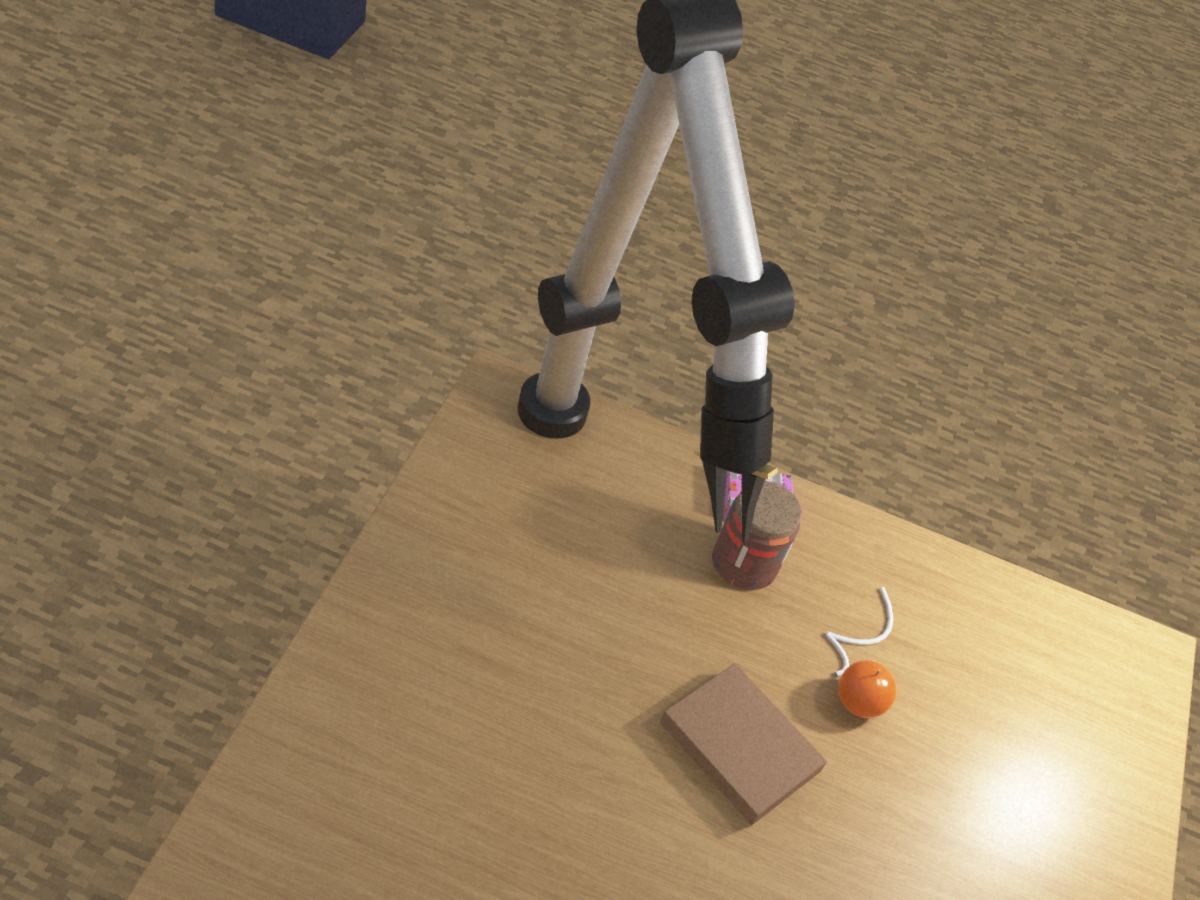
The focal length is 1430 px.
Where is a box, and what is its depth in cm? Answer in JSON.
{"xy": [743, 743], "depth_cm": 150.6}
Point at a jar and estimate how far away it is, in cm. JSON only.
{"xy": [763, 542], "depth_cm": 159.5}
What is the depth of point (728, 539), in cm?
162.7
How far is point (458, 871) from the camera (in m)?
1.384
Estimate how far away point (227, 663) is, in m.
2.184
